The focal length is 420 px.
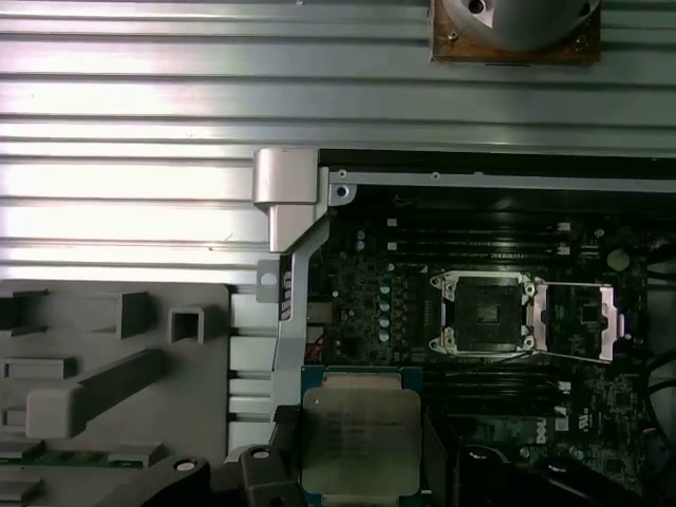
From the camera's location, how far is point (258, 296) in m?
0.236

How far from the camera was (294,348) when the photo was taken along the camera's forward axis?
8.98 inches

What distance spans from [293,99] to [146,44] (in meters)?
0.152

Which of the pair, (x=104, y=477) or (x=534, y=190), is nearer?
(x=534, y=190)

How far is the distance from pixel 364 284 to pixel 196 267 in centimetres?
15.8

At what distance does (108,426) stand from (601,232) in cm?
47.6

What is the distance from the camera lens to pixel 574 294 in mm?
365

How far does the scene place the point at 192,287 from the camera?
1.266 feet

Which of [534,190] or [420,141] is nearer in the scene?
[534,190]

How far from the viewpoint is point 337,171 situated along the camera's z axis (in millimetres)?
223

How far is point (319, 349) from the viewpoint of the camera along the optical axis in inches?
13.89

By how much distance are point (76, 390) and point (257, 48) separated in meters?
0.327

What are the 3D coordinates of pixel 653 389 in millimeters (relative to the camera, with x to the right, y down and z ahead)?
(281, 116, 367)

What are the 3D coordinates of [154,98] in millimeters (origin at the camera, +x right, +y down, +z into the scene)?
(-173, -152, 397)

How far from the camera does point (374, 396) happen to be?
0.150 m

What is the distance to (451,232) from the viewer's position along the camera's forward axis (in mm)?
366

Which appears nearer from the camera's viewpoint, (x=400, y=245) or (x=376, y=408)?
(x=376, y=408)
